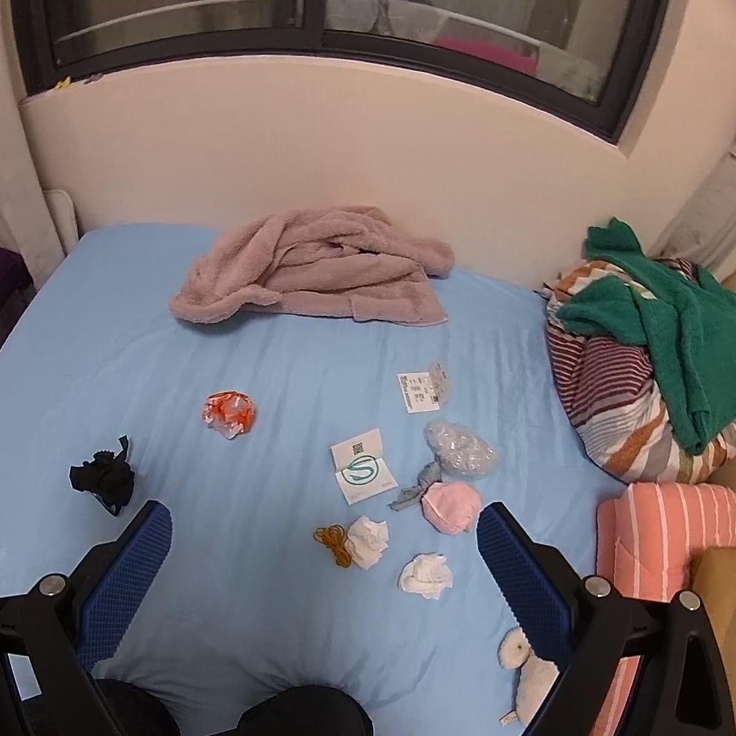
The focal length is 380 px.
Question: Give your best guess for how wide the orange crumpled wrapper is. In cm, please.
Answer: 9.1

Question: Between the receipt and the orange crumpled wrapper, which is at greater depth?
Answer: receipt

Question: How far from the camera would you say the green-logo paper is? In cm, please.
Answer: 64.9

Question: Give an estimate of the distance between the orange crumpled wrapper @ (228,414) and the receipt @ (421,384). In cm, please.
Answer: 37.3

